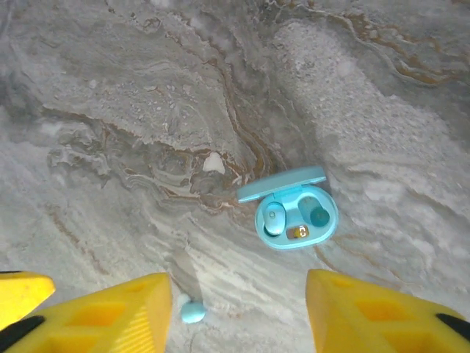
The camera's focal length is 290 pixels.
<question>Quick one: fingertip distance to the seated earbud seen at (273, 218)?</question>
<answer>My estimate: 11.2 cm.</answer>
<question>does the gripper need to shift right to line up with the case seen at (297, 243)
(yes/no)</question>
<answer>Yes.</answer>
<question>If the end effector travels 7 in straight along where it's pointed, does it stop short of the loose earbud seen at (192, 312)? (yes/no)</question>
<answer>No.</answer>
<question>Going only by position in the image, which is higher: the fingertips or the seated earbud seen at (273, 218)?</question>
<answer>The seated earbud seen at (273, 218) is higher in the image.</answer>
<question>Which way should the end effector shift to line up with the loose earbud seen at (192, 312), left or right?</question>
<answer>Left.</answer>
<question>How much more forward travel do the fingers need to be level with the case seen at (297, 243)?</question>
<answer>9.1 cm from the fingertips.</answer>
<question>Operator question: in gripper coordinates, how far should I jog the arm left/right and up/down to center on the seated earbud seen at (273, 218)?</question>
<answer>Go 2.6 cm to the right and 4.1 cm down.</answer>
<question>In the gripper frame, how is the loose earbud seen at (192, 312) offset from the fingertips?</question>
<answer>Using the gripper's own axes, the move from the fingertips to the loose earbud seen at (192, 312) is 3.7 cm to the left, 13.0 cm down and 9.7 cm forward.</answer>
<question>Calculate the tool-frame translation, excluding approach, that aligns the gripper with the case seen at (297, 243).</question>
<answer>To line the gripper up with the case seen at (297, 243) in its own frame, it should move 4.2 cm to the right and 5.5 cm down.</answer>
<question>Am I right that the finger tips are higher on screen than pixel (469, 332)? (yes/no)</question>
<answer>Yes.</answer>
